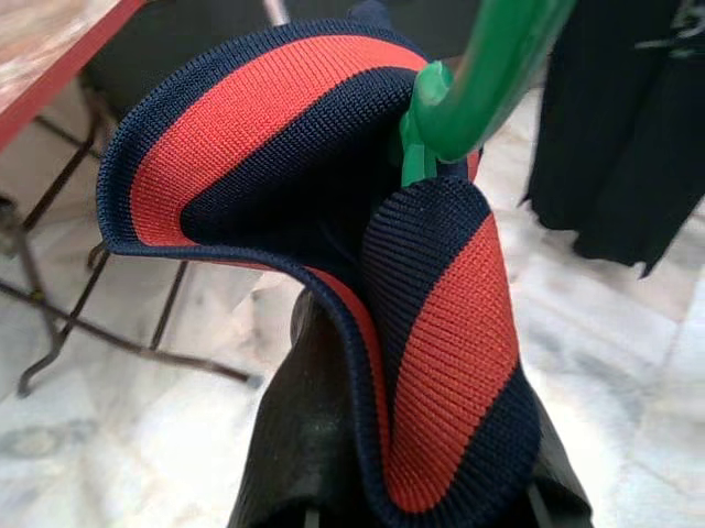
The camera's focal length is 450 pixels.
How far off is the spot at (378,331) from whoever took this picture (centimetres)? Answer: 6.2 cm.
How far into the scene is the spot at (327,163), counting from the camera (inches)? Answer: 3.0 in.
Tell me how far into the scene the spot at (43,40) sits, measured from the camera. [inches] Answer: 18.6 in.
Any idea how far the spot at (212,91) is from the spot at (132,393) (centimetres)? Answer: 103.8 cm.
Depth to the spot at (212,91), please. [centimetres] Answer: 6.7 cm.
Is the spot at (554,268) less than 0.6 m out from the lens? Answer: No.
